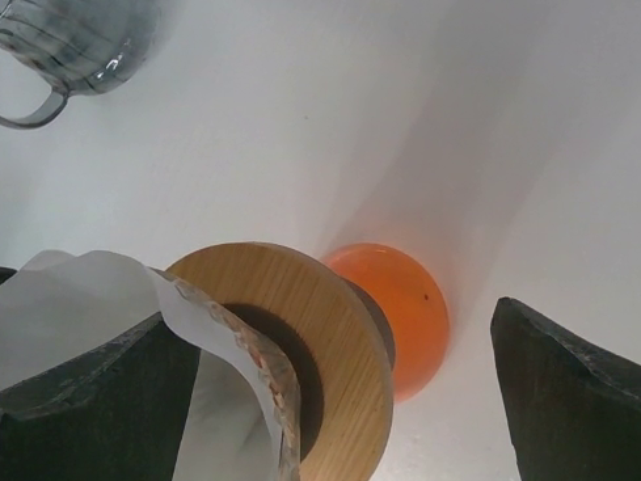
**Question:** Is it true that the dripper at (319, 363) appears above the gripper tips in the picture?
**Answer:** no

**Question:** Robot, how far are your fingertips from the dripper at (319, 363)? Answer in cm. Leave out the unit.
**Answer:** 3.7

